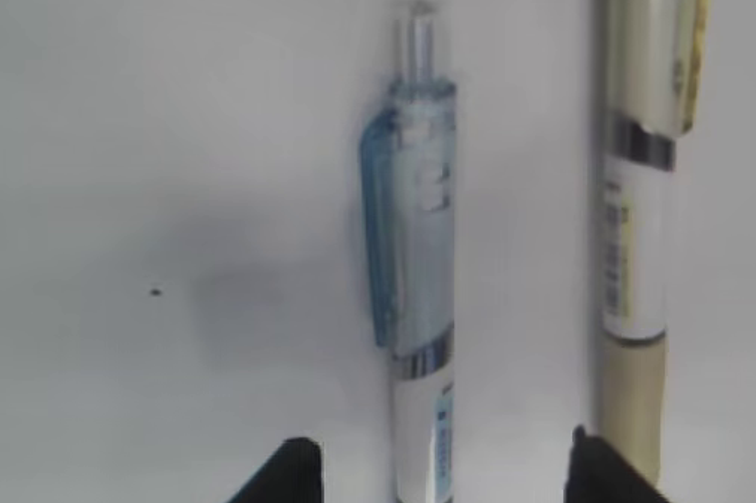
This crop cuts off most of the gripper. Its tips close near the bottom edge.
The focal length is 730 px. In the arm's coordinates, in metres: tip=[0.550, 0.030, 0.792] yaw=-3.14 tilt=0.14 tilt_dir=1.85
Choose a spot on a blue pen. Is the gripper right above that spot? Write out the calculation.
Blue pen: at (423, 414)
Going straight down, the gripper lands at: (439, 410)
Offset right in the picture ~ -0.003 m
Offset up in the picture ~ -0.001 m
Picture right, in the arm's axes = (cos(yaw), sin(yaw)) = (cos(-3.14), sin(-3.14)) = (-1.000, -0.002)
Picture up, in the arm's axes = (-sin(yaw), cos(yaw)) = (0.002, -1.000)
Move = offset right * picture right + offset up * picture up = -0.003 * (-1.000, -0.002) + (-0.001) * (0.002, -1.000) = (0.003, 0.001) m
Target = tip + move = (0.550, 0.030) + (0.003, 0.001) = (0.553, 0.031) m
Length of the move = sqrt(0.003**2 + 0.001**2) = 0.003 m
Lined up (within 0.02 m)? 0.003 < 0.02, so yes
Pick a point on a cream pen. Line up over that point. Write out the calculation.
Cream pen: at (632, 263)
Going straight down, the gripper lands at: (439, 410)
Offset right in the picture ~ 0.033 m
Offset up in the picture ~ 0.031 m
Picture right, in the arm's axes = (cos(yaw), sin(yaw)) = (cos(-3.14), sin(-3.14)) = (-1.000, -0.002)
Picture up, in the arm's axes = (-sin(yaw), cos(yaw)) = (0.002, -1.000)
Move = offset right * picture right + offset up * picture up = 0.033 * (-1.000, -0.002) + 0.031 * (0.002, -1.000) = (-0.033, -0.031) m
Target = tip + move = (0.550, 0.030) + (-0.033, -0.031) = (0.517, -0.001) m
Length of the move = sqrt((-0.033)**2 + (-0.031)**2) = 0.045 m
Lined up before moving (within 0.02 m)? 0.045 >= 0.02, so no
